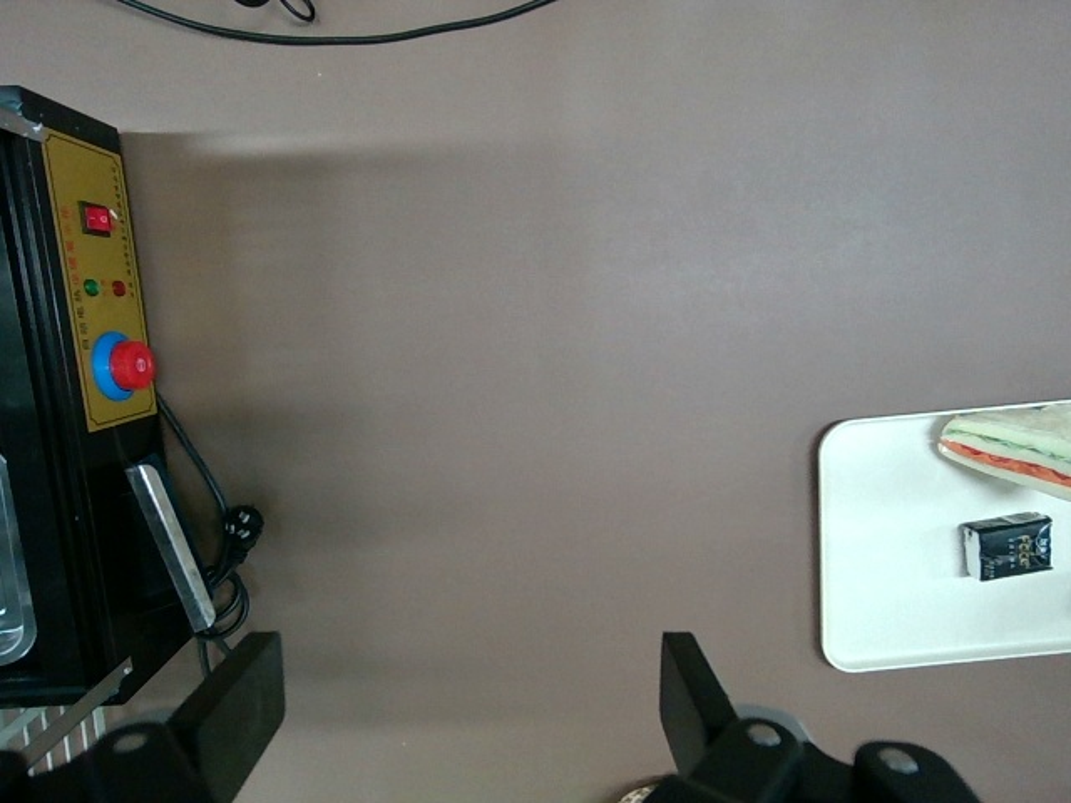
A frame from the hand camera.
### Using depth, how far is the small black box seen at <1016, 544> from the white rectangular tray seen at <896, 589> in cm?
11.2 centimetres

